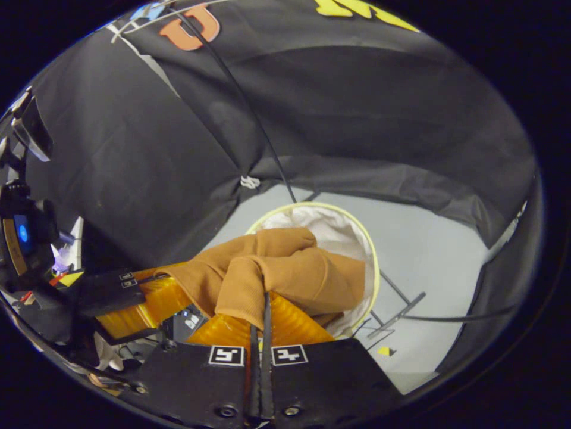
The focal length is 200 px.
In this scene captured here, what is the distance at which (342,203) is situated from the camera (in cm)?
99.3

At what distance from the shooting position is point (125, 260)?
35.77 inches

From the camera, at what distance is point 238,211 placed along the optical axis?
1168 millimetres

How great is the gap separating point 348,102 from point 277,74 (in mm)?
286

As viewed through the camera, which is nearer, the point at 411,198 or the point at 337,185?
the point at 411,198

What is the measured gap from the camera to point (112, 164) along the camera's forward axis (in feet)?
2.105

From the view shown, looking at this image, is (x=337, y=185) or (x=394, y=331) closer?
(x=394, y=331)

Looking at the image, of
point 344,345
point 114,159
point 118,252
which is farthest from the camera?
point 118,252

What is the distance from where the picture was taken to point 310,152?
0.966 meters

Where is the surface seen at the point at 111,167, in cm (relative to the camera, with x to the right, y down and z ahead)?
(-87.6, -29.2, 64.9)

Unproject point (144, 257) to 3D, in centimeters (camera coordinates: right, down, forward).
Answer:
(-94.7, 32.9, 101.1)

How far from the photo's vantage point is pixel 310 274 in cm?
15.7

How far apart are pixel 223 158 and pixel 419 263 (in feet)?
3.887

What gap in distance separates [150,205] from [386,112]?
50.03 inches

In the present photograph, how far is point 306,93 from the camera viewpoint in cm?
59.3

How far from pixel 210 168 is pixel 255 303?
1057mm

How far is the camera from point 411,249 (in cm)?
71.3

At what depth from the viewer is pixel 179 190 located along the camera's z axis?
0.960m

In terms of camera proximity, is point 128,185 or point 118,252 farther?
point 118,252

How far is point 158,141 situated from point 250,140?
489mm

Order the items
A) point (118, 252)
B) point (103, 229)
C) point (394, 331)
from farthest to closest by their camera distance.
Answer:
1. point (118, 252)
2. point (103, 229)
3. point (394, 331)

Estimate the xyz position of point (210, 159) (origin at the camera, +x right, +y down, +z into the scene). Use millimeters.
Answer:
(-415, -354, 982)

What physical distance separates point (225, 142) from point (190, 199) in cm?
43.2
